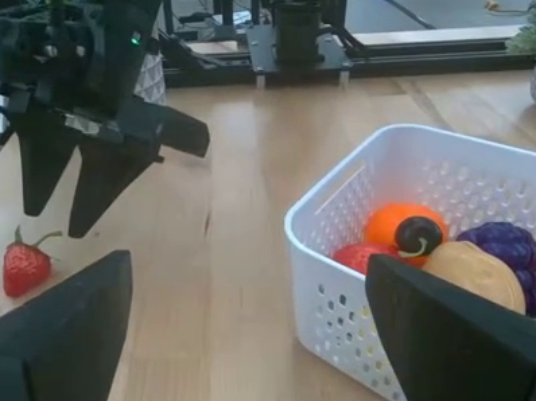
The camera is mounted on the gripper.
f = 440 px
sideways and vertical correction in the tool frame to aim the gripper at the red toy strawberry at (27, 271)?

Left by 5.4 inches / down by 3.6 inches.

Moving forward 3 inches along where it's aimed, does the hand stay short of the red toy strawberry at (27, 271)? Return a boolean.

True

